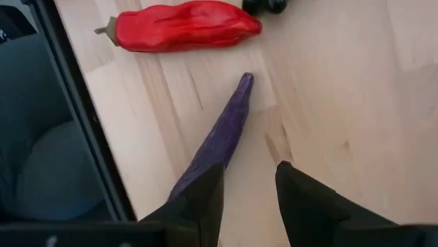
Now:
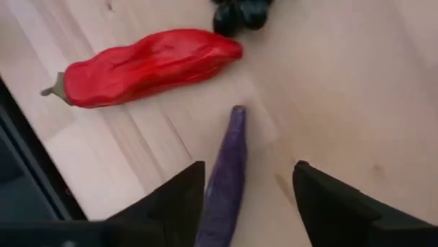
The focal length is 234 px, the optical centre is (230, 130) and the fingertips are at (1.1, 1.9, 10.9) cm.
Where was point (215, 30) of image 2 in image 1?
[242, 8]
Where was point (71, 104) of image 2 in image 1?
[116, 45]
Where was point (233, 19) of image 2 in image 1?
[258, 2]
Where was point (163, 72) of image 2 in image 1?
[196, 33]
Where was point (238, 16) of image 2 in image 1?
[264, 0]
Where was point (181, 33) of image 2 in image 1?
[216, 5]
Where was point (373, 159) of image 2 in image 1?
[345, 137]
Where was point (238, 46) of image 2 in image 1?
[258, 24]
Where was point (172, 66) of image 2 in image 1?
[204, 29]
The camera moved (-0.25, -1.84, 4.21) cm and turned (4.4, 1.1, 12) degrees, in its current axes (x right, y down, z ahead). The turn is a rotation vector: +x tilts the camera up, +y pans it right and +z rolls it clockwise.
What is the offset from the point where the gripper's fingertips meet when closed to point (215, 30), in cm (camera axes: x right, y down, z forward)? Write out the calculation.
Match in image 1: (242, 8)
Lens distortion: small
With the camera's turn undone = (242, 8) rotated by (-4.4, -1.1, -12) degrees = (214, 31)
Shift in x = 214 - 215 = -1 px, too small to triangulate
Depth by eye ≈ 14.8 cm
Right of the camera = (x - centre x) · depth / focal length = (215 - 230) · 14.8 / 234 = -0.9 cm
Down from the camera = (y - centre y) · depth / focal length = (30 - 130) · 14.8 / 234 = -6.3 cm
From the fingertips = (right, down, depth) - fingertips = (-0.9, -6.3, 14.8) - (1.1, 1.9, 10.9) = (-2.0, -8.2, 3.9) cm
Would closing now pinch that exact spot? no
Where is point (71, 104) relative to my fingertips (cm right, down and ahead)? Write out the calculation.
Match in image 1: (116, 45)
Lens distortion: small
With the camera's turn undone = (116, 45) rotated by (-4.4, -1.1, -12) degrees = (100, 89)
Shift in x = 100 - 71 = 29 px
Pixels from centre = 100 - 230 = -130 px
Depth = (focal length · move right - pixels from centre · move ahead) / shift = (234 · (-0.25) - (-130) · 4.21) / 29 = (-58.5 - (-547.3)) / 29 = 488.8 / 29 = 16.9 cm
Right of the camera ≈ -11.7 cm
Down from the camera ≈ -1.9 cm
From the fingertips = (right, down, depth) - fingertips = (-11.7, -1.9, 16.9) - (1.1, 1.9, 10.9) = (-12.8, -3.8, 6.0) cm
Would closing now pinch that exact spot? no
